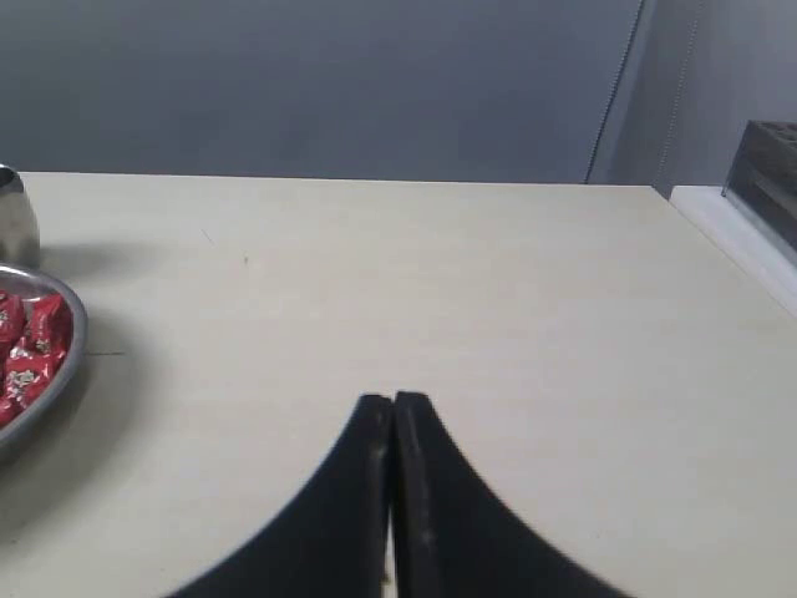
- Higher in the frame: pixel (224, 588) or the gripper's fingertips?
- The gripper's fingertips
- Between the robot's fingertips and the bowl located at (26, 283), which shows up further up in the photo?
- The bowl located at (26, 283)
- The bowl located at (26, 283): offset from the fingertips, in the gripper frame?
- Left: 24.9 centimeters, down: 8.3 centimeters, forward: 29.6 centimeters
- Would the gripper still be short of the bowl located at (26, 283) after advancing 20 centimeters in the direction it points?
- Yes
